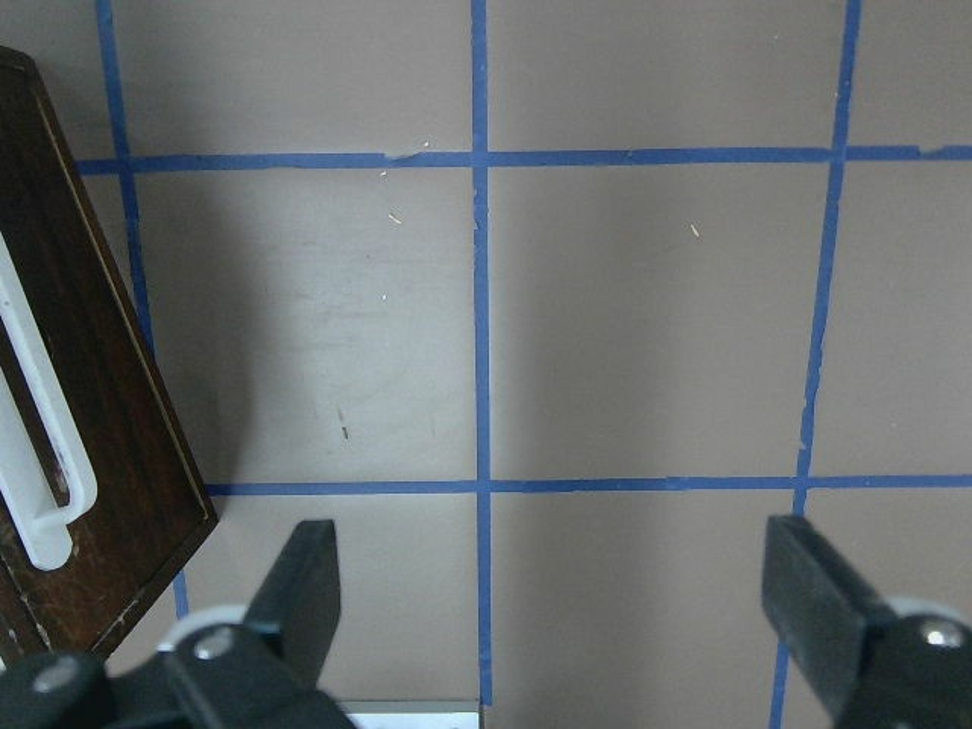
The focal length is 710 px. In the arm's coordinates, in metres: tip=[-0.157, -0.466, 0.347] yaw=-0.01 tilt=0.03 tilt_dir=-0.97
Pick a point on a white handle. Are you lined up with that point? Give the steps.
White handle: at (41, 523)
Where the gripper would land: (517, 304)
Offset right in the picture ≈ -0.238 m
Offset up in the picture ≈ -0.077 m
Picture right, in the arm's axes = (cos(yaw), sin(yaw)) = (cos(-0.01), sin(-0.01)) = (1.000, -0.010)
Picture up, in the arm's axes = (-sin(yaw), cos(yaw)) = (0.010, 1.000)
Move = offset right · picture right + offset up · picture up = -0.238 · (1.000, -0.010) + (-0.077) · (0.010, 1.000) = (-0.239, -0.075) m
New position = tip + move = (-0.157, -0.466) + (-0.239, -0.075) = (-0.396, -0.541) m
Length of the move = √((-0.239)² + (-0.075)²) = 0.250 m
Lined up (within 0.02 m)? 0.250 ≥ 0.02, so no
